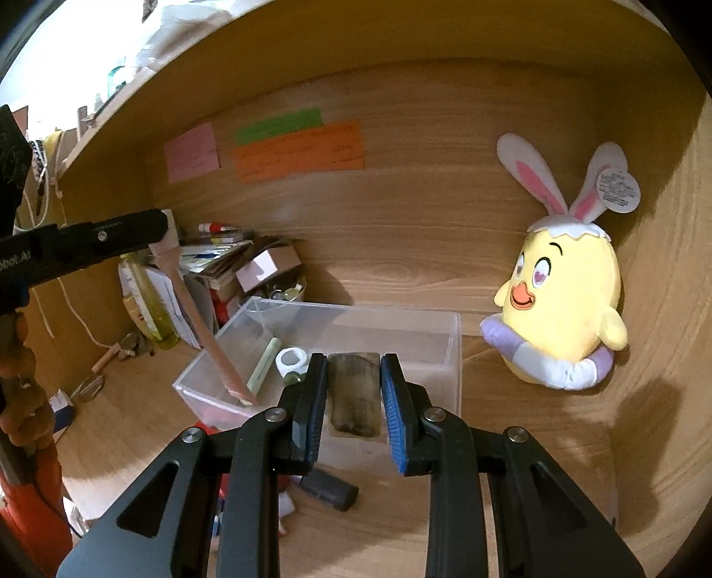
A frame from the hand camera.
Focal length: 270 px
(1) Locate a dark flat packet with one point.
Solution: (355, 391)
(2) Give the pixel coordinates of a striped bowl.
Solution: I don't see a striped bowl.
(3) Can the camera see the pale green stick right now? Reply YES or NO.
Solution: YES
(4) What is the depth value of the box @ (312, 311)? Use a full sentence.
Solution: The box @ (312, 311) lies at roughly 12.8 inches from the camera.
